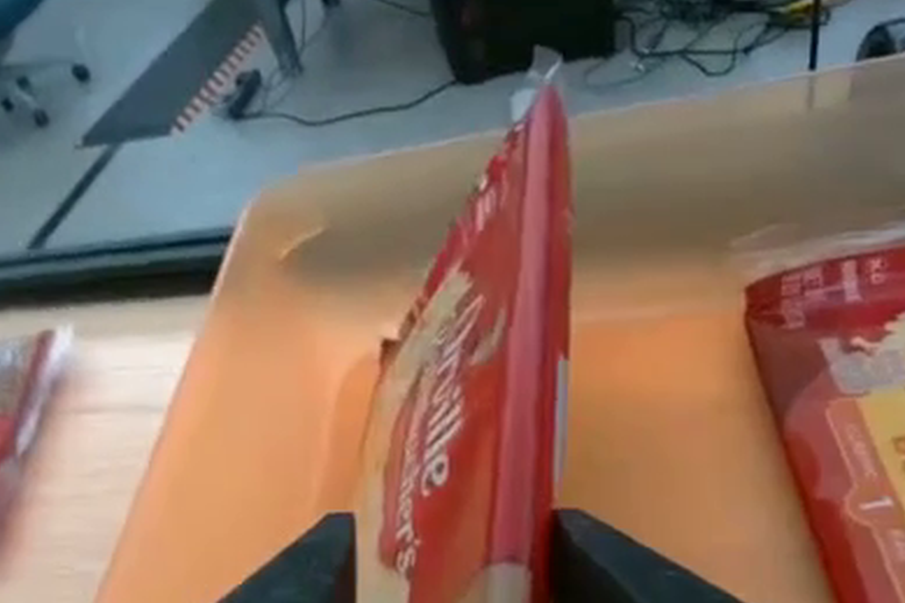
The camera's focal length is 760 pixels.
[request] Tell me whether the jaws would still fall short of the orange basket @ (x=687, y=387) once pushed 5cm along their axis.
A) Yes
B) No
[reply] A)
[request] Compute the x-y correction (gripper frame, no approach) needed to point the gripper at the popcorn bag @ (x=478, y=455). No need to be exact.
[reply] Right by 0cm and up by 1cm.
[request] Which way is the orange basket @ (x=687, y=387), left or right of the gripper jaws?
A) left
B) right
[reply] B)
